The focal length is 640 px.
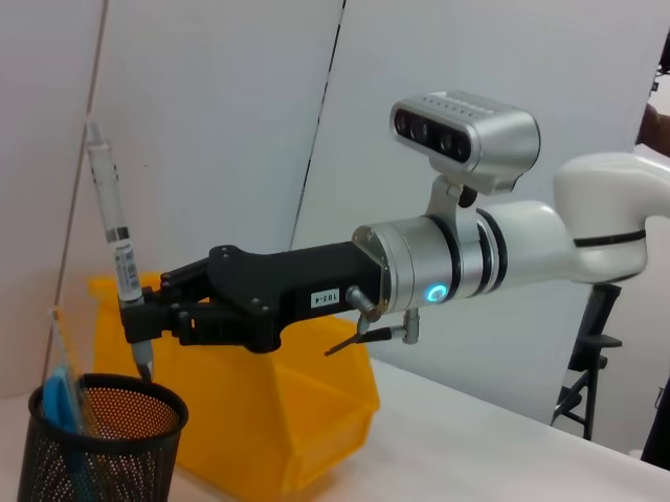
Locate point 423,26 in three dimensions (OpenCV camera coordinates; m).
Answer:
(0.125, -0.297, 0.839)

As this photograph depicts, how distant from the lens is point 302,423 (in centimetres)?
56.6

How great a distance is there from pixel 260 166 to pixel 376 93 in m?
0.199

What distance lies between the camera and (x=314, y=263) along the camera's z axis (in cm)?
37.8

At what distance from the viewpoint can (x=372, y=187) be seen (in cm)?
87.5

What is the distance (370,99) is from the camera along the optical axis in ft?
2.849

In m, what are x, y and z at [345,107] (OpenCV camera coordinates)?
(0.025, -0.202, 0.880)

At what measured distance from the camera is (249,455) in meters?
0.449

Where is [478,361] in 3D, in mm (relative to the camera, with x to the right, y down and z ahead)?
(199, 142, 842)

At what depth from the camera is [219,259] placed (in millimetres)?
373

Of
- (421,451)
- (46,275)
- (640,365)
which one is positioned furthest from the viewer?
(640,365)

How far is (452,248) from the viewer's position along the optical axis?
1.304 feet

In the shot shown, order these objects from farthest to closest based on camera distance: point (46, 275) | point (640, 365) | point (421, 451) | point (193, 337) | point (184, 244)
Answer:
point (640, 365), point (184, 244), point (421, 451), point (46, 275), point (193, 337)

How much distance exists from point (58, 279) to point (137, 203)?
106mm

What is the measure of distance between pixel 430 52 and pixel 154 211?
428mm

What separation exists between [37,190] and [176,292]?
217mm

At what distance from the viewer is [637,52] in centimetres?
76.1

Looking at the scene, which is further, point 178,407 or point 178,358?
point 178,358

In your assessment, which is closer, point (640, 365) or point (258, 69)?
point (258, 69)

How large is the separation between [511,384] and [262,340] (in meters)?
0.566

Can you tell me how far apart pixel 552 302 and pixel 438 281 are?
1.532 ft

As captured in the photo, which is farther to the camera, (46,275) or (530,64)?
(530,64)

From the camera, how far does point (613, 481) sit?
2.130 ft
